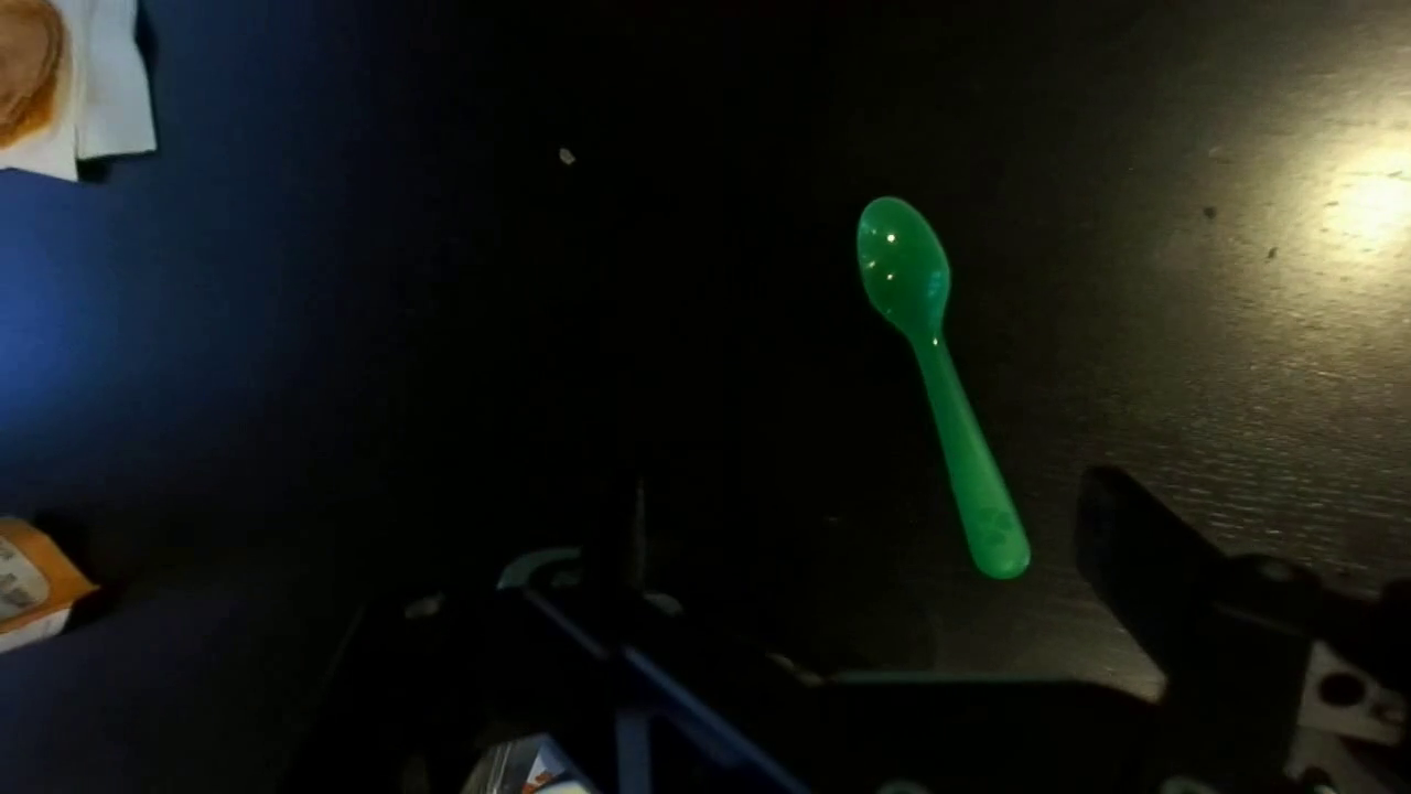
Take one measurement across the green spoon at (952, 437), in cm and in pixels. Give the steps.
Real size ≈ 15.5 cm
Endpoints: (884, 198), (992, 576)
Apparent size = √((992 − 884)² + (576 − 198)²) = 393 px
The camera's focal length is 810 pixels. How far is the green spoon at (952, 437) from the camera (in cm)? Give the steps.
Distance from the camera = focal length × real size ÷ apparent size = 810 × 15.5 ÷ 393 = 31.9 cm
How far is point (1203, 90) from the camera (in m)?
0.283
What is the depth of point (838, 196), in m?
0.331
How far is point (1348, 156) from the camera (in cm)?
27.2
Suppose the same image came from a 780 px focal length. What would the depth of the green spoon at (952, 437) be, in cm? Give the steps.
Distance from the camera = focal length × real size ÷ apparent size = 780 × 15.5 ÷ 393 = 30.8 cm
